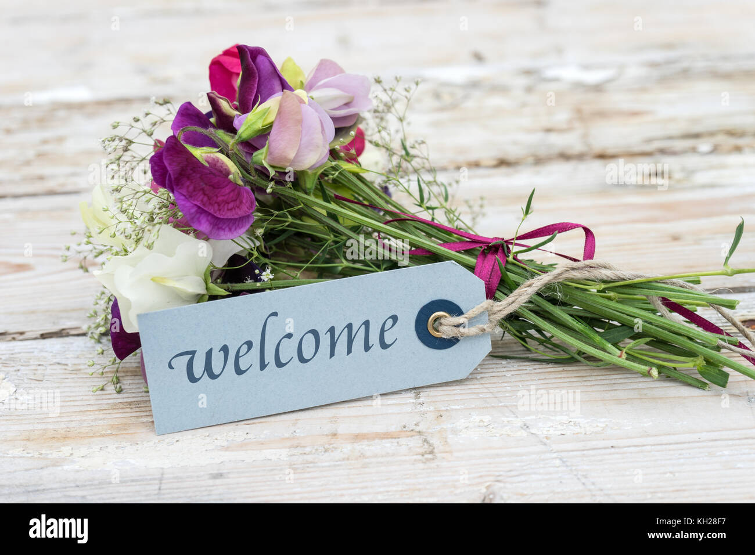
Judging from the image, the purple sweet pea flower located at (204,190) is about 3.9 cm long.
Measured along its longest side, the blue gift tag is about 12.4 cm.
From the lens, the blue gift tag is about 33.3 cm away.
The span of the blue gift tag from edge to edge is 4.2 cm.
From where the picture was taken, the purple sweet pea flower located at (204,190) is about 30.7 cm away.
